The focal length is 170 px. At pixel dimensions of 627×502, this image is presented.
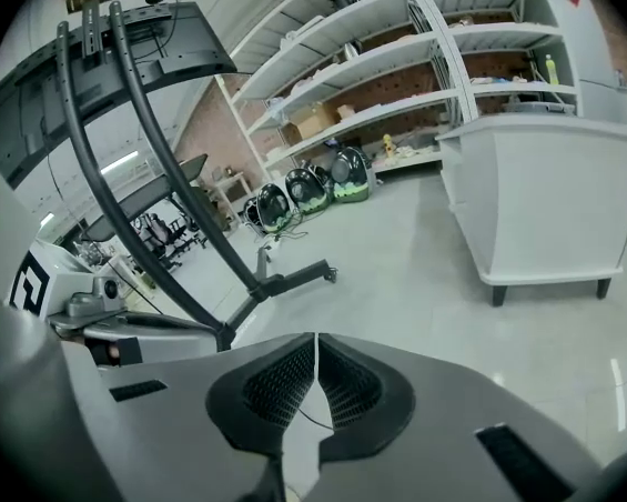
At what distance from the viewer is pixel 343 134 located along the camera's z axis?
5.826ft

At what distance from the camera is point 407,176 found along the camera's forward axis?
4.419 ft

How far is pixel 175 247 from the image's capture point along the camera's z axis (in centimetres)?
412.9

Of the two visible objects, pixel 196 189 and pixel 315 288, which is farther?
pixel 196 189

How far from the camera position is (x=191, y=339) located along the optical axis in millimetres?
106

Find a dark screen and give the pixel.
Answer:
(79, 64)

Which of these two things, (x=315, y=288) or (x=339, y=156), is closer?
(x=315, y=288)

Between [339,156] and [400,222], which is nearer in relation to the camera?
[400,222]

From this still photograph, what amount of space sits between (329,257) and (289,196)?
846 mm

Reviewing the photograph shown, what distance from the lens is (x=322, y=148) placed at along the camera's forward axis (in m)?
1.949

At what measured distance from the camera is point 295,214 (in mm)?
1655

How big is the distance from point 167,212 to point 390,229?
16.792ft

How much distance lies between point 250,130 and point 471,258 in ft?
7.140

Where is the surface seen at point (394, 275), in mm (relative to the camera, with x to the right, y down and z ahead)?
(287, 89, 558)

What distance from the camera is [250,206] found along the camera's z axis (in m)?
1.454

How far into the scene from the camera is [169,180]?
0.391 meters

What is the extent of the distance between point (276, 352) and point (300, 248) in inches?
38.39

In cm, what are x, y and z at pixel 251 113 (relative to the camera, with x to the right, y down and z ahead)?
(-96.9, -210.0, 209.9)
